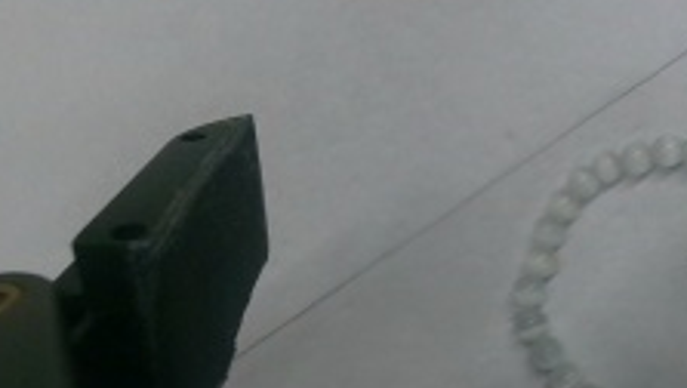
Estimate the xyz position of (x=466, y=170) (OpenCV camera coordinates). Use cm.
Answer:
(2.4, -0.4, 12.6)

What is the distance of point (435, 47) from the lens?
0.13 m

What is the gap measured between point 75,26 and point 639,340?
13.2 centimetres

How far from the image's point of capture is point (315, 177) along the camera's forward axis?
0.437 feet

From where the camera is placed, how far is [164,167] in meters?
0.09

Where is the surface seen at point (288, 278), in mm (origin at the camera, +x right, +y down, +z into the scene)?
(-10, 16, 130)

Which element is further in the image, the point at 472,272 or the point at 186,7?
the point at 186,7

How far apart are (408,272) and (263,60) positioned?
0.05 metres

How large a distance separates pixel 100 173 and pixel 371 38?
62 millimetres

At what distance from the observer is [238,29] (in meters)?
0.14

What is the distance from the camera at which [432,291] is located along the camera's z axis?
12.3 cm

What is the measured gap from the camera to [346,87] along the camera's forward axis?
0.14 metres

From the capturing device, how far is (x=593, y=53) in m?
0.13

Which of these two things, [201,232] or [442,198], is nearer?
[201,232]

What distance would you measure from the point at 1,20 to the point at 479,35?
104 millimetres

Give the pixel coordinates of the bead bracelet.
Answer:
(633, 318)

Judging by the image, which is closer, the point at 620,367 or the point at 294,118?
the point at 620,367

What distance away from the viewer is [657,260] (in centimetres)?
11.4
